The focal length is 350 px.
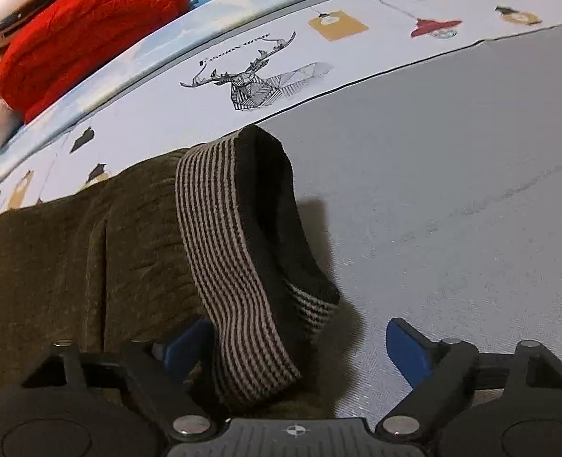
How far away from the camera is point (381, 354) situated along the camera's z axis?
0.166m

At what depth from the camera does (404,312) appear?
175 millimetres

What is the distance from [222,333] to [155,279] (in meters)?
0.042

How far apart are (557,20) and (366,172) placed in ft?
1.259

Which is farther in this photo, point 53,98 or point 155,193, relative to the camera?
point 53,98

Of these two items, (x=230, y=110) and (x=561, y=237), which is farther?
(x=230, y=110)

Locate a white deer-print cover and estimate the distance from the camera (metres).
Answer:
(348, 43), 0.388 metres

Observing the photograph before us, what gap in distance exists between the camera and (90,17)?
0.661 meters

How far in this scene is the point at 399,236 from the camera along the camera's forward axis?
0.205m

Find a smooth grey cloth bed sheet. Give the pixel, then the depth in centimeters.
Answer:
(515, 205), 18.6 centimeters

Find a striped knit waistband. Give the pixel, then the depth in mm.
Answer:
[230,262], 134 mm

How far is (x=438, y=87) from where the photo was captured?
0.281 m

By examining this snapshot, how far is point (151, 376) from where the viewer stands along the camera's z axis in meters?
0.072

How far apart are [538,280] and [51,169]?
65.4 centimetres

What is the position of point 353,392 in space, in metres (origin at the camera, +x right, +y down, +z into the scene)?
(0.035, 0.080, 0.159)

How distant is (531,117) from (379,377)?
0.232 metres

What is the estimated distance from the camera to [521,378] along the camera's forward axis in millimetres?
62

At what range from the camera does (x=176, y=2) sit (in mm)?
738

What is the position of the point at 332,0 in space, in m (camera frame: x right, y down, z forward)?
(0.084, -0.398, 0.522)

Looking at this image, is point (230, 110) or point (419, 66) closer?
point (419, 66)
